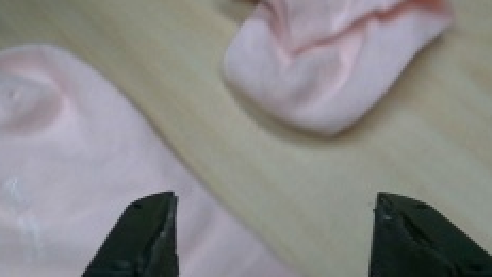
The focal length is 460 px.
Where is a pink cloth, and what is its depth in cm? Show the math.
Position in the image: (350, 13)
Edge pixels: (235, 40), (431, 40)
Apparent size = 431 - 235 = 196 px
True size ~ 7.7 cm
Depth = focal length * true size / apparent size = 460 * 7.7 / 196 = 18.1 cm
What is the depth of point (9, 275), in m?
0.169
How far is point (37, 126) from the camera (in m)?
0.186
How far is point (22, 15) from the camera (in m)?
0.229
